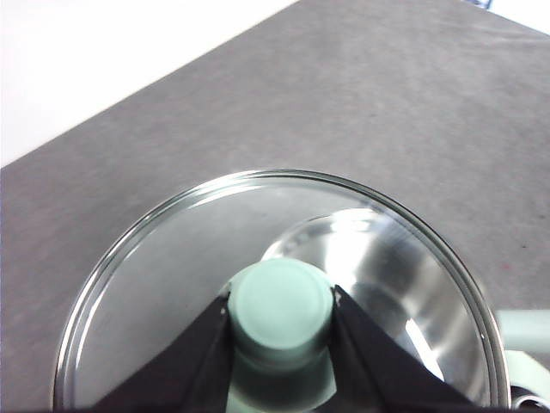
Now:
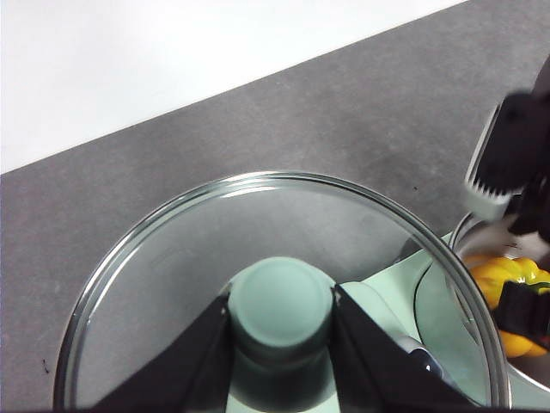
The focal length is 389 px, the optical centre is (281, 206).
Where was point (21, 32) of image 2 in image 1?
out of view
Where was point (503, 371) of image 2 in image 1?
moved
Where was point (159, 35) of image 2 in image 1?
out of view
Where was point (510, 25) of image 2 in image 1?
[338, 20]
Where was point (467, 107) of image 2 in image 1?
[305, 112]
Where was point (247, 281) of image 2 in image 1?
moved
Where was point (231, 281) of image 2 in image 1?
moved
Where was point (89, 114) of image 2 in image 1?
out of view
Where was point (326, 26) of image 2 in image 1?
[142, 54]
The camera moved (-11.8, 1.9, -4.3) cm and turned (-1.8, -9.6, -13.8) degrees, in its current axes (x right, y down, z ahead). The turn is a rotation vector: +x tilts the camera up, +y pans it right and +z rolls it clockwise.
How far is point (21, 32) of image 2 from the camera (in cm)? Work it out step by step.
Same point in image 1: out of view, so can't triangulate
Depth ~ 40.9 cm
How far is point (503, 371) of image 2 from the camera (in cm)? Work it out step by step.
Same point in image 1: it moved, so can't triangulate
Depth ~ 13.8 cm
